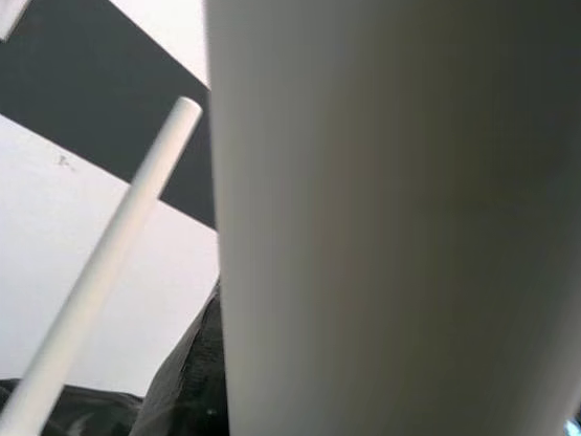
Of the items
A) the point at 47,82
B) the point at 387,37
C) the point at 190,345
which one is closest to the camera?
the point at 387,37

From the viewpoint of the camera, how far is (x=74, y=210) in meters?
0.564

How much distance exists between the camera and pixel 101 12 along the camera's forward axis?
1.704ft

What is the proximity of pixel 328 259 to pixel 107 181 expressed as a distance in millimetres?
600

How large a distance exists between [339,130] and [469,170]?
0.048 feet

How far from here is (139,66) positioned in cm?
57.8

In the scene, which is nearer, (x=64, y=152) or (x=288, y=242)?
(x=288, y=242)

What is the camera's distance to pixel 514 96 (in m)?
0.043

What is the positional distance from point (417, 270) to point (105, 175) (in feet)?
1.976

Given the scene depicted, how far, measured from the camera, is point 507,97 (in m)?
0.043

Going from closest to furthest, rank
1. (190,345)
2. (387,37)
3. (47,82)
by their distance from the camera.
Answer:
1. (387,37)
2. (190,345)
3. (47,82)

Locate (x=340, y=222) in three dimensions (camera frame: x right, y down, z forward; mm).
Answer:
(6, 1, 50)

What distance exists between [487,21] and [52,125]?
0.573m

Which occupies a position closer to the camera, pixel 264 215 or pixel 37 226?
pixel 264 215

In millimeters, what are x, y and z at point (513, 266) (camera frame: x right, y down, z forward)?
(25, 6, 48)

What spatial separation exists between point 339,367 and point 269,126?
3.2 centimetres

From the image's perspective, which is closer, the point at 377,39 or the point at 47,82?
the point at 377,39

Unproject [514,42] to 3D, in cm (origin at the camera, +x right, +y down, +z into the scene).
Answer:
(2.2, -1.7, 4.2)

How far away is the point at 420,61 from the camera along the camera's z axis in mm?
44

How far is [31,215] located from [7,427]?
27.1cm

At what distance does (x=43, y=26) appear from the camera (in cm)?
47.7

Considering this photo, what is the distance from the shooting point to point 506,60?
0.139ft

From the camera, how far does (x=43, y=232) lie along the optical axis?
0.540 metres
